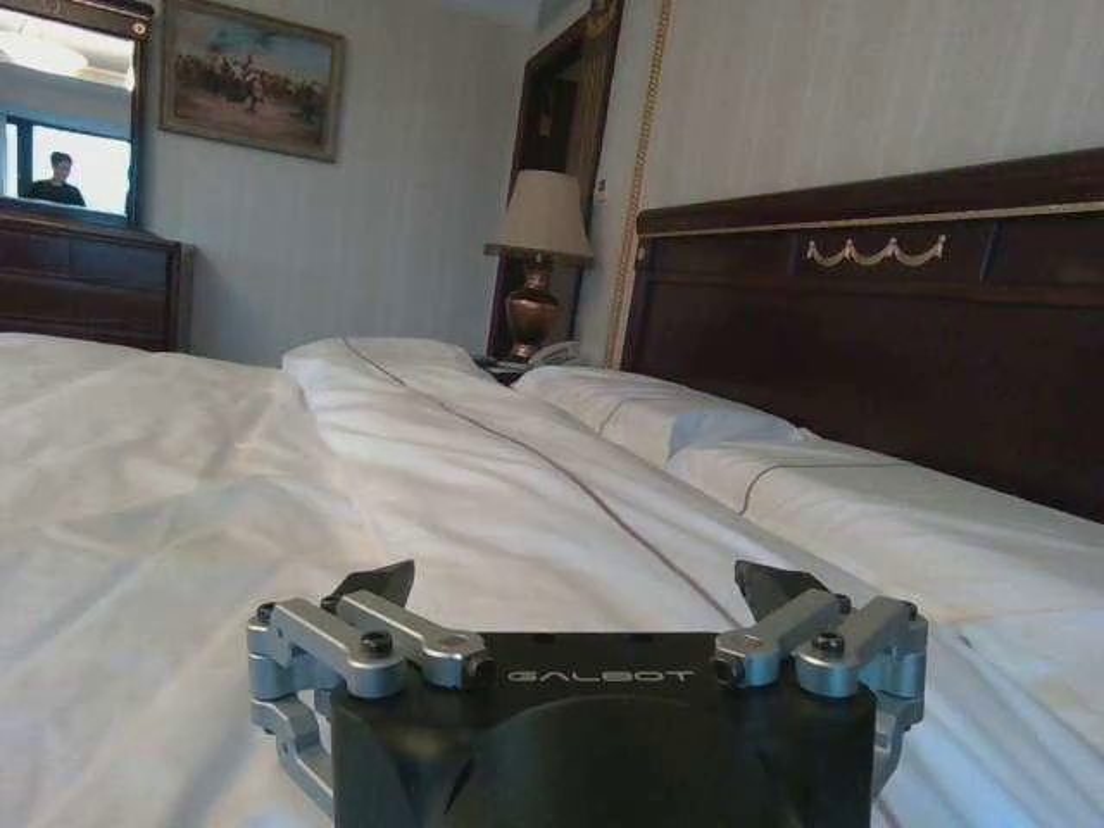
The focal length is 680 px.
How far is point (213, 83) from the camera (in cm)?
319.3
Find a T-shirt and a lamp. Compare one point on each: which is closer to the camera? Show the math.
T-shirt: at (43, 190), depth ≈ 303.8 cm
Lamp: at (542, 232), depth ≈ 245.1 cm
Compare the depths: 245.1 < 303.8
Closer to the camera: lamp
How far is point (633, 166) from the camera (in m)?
2.428
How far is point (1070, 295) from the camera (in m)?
1.019
